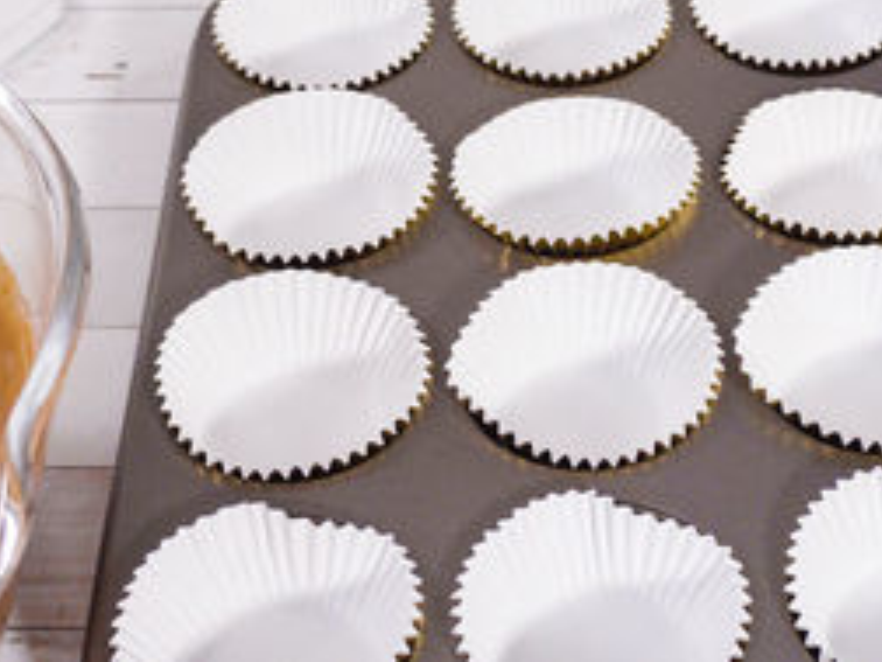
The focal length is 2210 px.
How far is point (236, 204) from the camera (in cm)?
67.7
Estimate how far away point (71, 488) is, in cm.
63.7
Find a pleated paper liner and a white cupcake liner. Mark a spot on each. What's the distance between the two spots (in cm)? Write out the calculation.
Pleated paper liner: pixel (586, 366), depth ≈ 64.4 cm
White cupcake liner: pixel (876, 348), depth ≈ 64.4 cm
Offset across the image ≈ 8.5 cm
Depth offset = 64.4 - 64.4 = 0.0 cm
Total distance = √(offset across the image² + depth offset²) = √(8.5² + 0.0²) = 8.5 cm
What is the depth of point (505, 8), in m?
0.741
